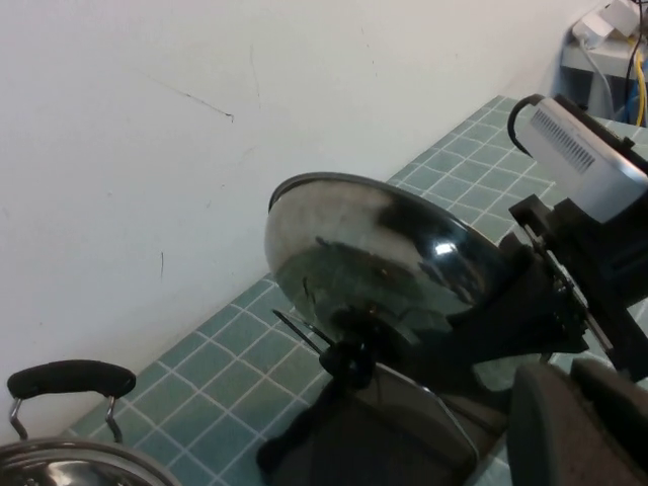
[request] Measure how far the spot at pixel x=331, y=133 and the spot at pixel x=633, y=469 are from each other.
1) 45.6cm
2) 65.7cm
3) 94.6cm
4) 136.3cm
[reply] 2) 65.7cm
[request] Is the spot at pixel x=331, y=133 in excess of 40cm from the lens?
1) No
2) Yes
[reply] 2) Yes
[request] please estimate depth for the spot at pixel x=50, y=62
1) 43.3cm
2) 92.9cm
3) 199.4cm
4) 428.1cm
[reply] 1) 43.3cm
[request] If I'm looking through this camera, how far away is the spot at pixel x=645, y=242?
1) 30.0cm
2) 51.1cm
[reply] 1) 30.0cm
